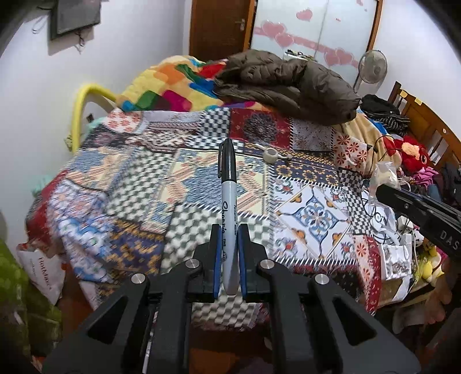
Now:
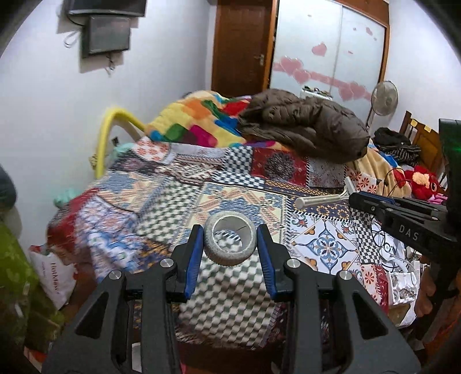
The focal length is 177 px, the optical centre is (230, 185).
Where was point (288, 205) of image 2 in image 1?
[271, 170]
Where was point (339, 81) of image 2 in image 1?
[325, 47]
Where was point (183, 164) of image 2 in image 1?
[156, 132]
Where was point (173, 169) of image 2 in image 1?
[145, 138]
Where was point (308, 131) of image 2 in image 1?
[291, 91]
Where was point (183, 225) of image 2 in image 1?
[154, 199]
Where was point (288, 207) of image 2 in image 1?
[271, 172]
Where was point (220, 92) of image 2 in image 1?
[197, 57]
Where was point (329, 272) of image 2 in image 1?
[319, 245]
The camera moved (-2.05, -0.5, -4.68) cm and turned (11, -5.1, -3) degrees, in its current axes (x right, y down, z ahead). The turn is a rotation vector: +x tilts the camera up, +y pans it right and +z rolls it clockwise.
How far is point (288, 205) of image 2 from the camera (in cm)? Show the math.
Same point in image 1: (271, 170)
Lens distortion: small
Without the rotation = (271, 170) rotated by (-11, 5.1, 3) degrees = (288, 207)
Disparity in y = 207 - 205 = 2 px, too small to triangulate
Estimated depth: about 46.1 cm
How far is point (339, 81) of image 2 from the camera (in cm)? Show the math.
Same point in image 1: (325, 47)
Lens distortion: too large to triangulate
Estimated depth: about 161.2 cm
